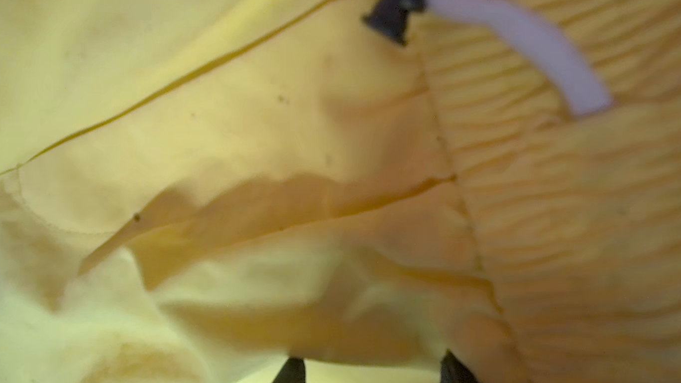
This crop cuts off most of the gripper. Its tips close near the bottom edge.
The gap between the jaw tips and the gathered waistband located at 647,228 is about 7.6 cm.
